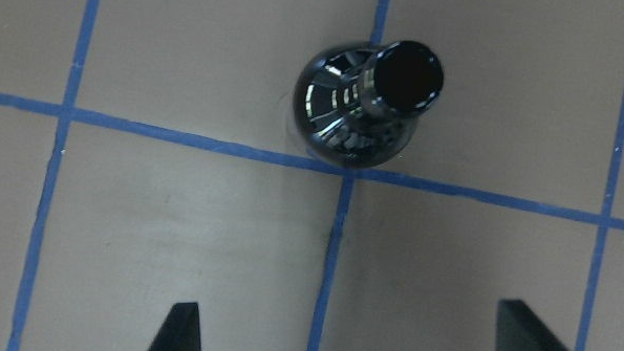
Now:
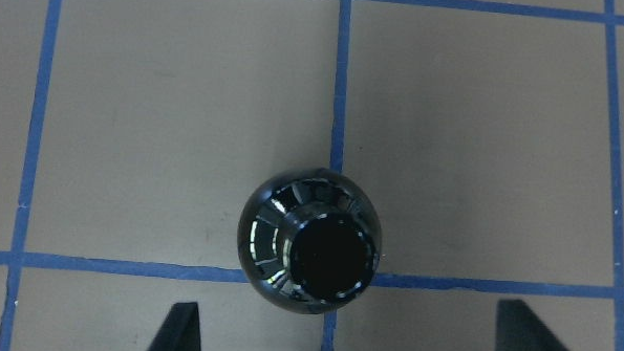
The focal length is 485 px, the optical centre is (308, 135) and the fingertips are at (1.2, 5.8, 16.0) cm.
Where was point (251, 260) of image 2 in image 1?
[305, 117]
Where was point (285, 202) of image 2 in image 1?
[340, 67]
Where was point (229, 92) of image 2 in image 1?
out of view
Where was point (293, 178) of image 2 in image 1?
[345, 49]
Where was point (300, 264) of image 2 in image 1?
[379, 83]
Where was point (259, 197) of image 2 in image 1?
[313, 66]
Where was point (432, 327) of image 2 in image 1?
[433, 226]
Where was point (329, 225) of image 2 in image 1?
[406, 54]
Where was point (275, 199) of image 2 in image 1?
[329, 65]
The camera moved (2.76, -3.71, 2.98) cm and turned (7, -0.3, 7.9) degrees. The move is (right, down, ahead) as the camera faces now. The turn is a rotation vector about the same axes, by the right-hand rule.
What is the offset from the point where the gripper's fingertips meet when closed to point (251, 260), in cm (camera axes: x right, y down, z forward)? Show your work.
Same point in image 1: (305, 117)
Lens distortion: small
With the camera's turn undone = (305, 117) rotated by (-7, 0.3, -7.9) degrees = (309, 177)
Parallax in y = 177 - 260 = -83 px
Pixels from centre = 177 - 135 = 42 px
Depth = (focal length * move down - pixels from centre * move ahead) / parallax = (485 * (-3.71) - 42 * 2.98) / (-83) = (-1799.35 - 125.16) / (-83) = -1924.51 / (-83) = 23.2 cm
Right of the camera = (x - centre x) * depth / focal length = (251 - 308) * 23.2 / 485 = -2.7 cm
Down from the camera = (y - centre y) * depth / focal length = (260 - 135) * 23.2 / 485 = 6.0 cm
Offset = (right, down, depth) - fingertips = (-2.7, 6.0, 23.2) - (1.2, 5.8, 16.0) = (-3.9, 0.2, 7.2) cm
Between the fingers? no
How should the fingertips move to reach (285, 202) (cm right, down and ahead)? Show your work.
Same point in image 1: (340, 67)
Lens distortion: small
With the camera's turn undone = (340, 67) rotated by (-7, 0.3, -7.9) degrees = (337, 123)
Parallax in y = 123 - 202 = -79 px
Pixels from centre = 123 - 135 = -12 px
Depth = (focal length * move down - pixels from centre * move ahead) / parallax = (485 * (-3.71) - (-12) * 2.98) / (-79) = (-1799.35 - (-35.76)) / (-79) = -1763.59 / (-79) = 22.3 cm
Right of the camera = (x - centre x) * depth / focal length = (285 - 308) * 22.3 / 485 = -1.1 cm
Down from the camera = (y - centre y) * depth / focal length = (202 - 135) * 22.3 / 485 = 3.1 cm
Offset = (right, down, depth) - fingertips = (-1.1, 3.1, 22.3) - (1.2, 5.8, 16.0) = (-2.3, -2.7, 6.3) cm
Between the fingers? no
